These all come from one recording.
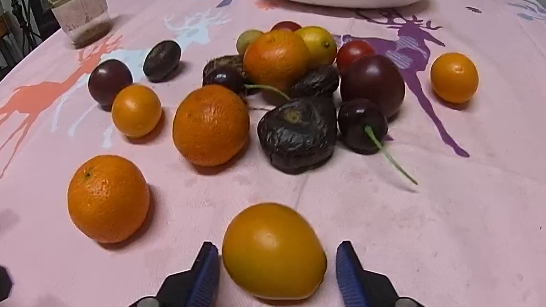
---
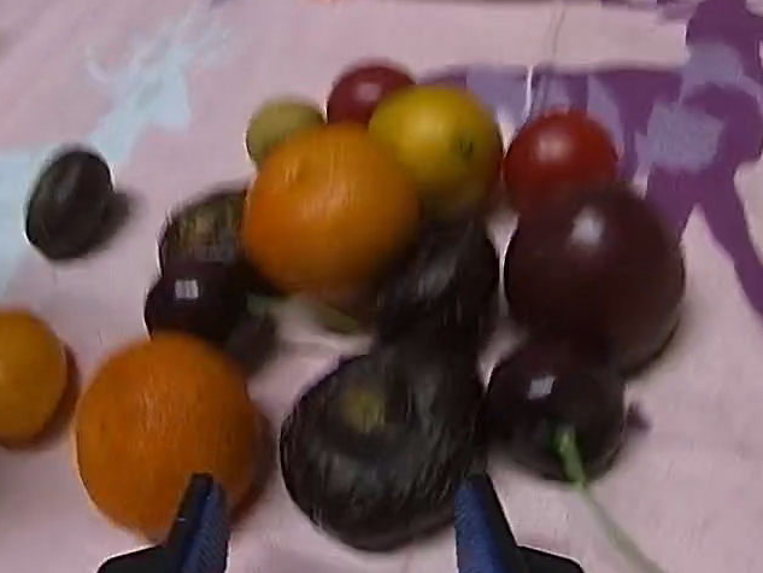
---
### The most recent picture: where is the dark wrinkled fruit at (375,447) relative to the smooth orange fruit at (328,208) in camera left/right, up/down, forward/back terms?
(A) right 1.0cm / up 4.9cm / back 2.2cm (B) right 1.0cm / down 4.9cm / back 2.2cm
B

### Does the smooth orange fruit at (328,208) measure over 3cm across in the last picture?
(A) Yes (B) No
A

